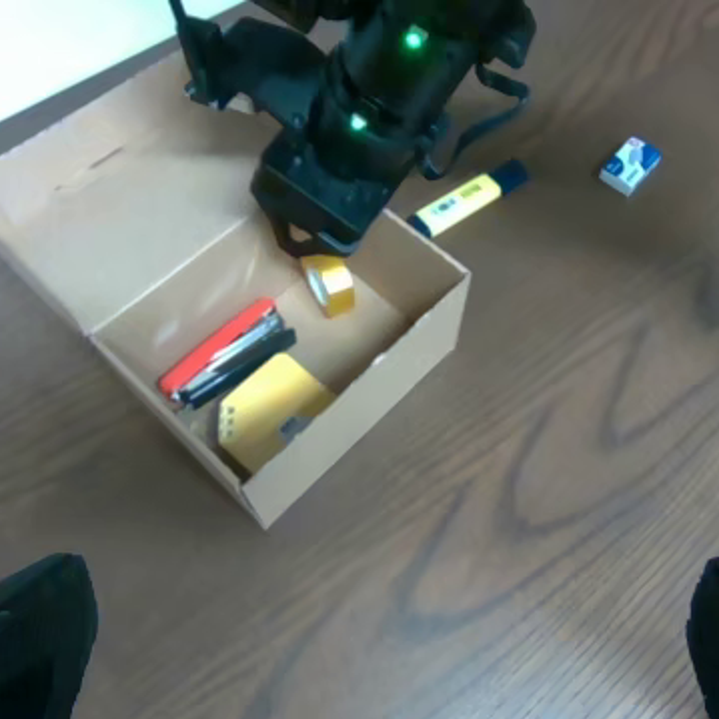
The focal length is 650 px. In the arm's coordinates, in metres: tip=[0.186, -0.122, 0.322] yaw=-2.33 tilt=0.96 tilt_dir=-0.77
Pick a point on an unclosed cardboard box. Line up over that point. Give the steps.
Unclosed cardboard box: pixel (113, 209)
Going straight down, the gripper lands at: (374, 686)
Error right in the image ≈ -0.183 m
Error up in the image ≈ 0.284 m
Image right, in the arm's axes = (cos(yaw), sin(yaw)) = (cos(-2.33), sin(-2.33)) = (-0.688, -0.725)
Image up, in the arm's axes = (-sin(yaw), cos(yaw)) = (0.725, -0.688)
Move = error right × image right + error up × image up = -0.183 × (-0.688, -0.725) + 0.284 × (0.725, -0.688) = (0.332, -0.063) m
Goal = tip + move = (0.186, -0.122) + (0.332, -0.063) = (0.518, -0.185) m
Distance to move = √(0.332² + (-0.063)²) = 0.338 m
Already lined up (within 0.02 m)? 0.338 ≥ 0.02, so no
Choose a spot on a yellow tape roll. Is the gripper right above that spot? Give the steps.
Yellow tape roll: pixel (331, 289)
Going straight down, the gripper lands at: (374, 686)
Error right in the image ≈ -0.036 m
Error up in the image ≈ 0.257 m
Image right, in the arm's axes = (cos(yaw), sin(yaw)) = (cos(-2.33), sin(-2.33)) = (-0.688, -0.725)
Image up, in the arm's axes = (-sin(yaw), cos(yaw)) = (0.725, -0.688)
Move = error right × image right + error up × image up = -0.036 × (-0.688, -0.725) + 0.257 × (0.725, -0.688) = (0.211, -0.151) m
Goal = tip + move = (0.186, -0.122) + (0.211, -0.151) = (0.397, -0.273) m
Distance to move = √(0.211² + (-0.151)²) = 0.259 m
Lined up (within 0.02 m)? 0.259 ≥ 0.02, so no
